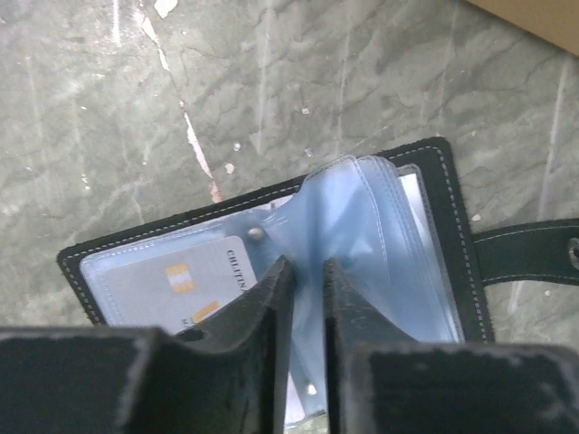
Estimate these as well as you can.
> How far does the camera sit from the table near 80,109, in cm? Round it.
Roughly 16 cm from the viewpoint.
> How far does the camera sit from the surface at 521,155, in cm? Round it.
Roughly 13 cm from the viewpoint.
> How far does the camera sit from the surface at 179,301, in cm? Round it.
Roughly 15 cm from the viewpoint.
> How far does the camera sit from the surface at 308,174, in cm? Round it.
Roughly 15 cm from the viewpoint.
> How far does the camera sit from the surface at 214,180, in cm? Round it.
Roughly 15 cm from the viewpoint.
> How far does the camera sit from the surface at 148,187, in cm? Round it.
Roughly 16 cm from the viewpoint.
